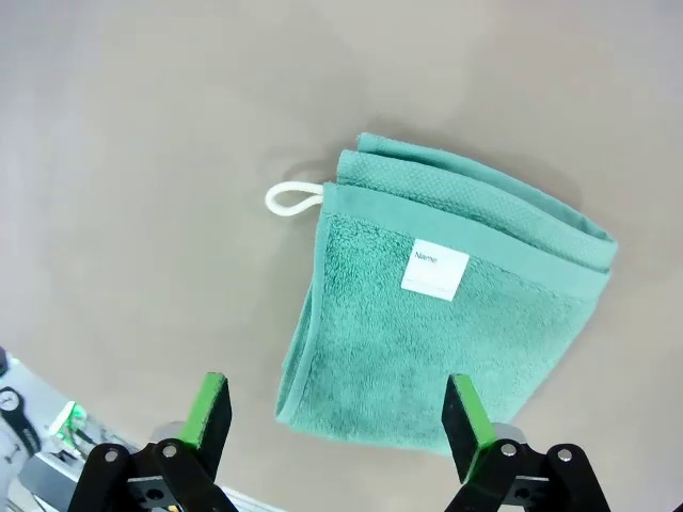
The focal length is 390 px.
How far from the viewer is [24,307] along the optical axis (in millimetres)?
291

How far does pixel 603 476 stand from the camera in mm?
301

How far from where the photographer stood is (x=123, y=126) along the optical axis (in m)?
0.211

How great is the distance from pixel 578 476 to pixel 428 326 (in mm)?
144

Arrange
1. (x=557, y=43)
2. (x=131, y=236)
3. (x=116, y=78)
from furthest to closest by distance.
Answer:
1. (x=131, y=236)
2. (x=116, y=78)
3. (x=557, y=43)

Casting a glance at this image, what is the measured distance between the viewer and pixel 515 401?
236mm

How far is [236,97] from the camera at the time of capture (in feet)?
0.652

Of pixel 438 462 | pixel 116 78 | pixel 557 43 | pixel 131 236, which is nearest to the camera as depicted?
pixel 557 43

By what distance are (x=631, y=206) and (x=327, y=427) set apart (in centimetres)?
24.4

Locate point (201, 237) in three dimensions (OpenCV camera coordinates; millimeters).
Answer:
(-91, -17, 237)

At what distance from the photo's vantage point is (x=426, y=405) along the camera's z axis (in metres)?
0.237

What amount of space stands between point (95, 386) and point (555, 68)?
455 mm

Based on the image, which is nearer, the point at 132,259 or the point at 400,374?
the point at 400,374

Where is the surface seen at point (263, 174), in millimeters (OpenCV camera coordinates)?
(-46, -51, 216)

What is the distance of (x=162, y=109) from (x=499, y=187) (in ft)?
0.657

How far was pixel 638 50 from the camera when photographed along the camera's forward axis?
157mm

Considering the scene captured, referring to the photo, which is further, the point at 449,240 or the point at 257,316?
the point at 257,316

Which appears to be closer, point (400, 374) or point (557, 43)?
point (557, 43)

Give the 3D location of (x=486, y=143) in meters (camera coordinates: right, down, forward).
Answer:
(0.078, -0.066, 0.195)

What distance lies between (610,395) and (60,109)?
1.586 feet

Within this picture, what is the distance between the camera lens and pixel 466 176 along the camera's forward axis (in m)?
0.190

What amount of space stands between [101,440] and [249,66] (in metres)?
0.669

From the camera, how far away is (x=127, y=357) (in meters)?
0.292
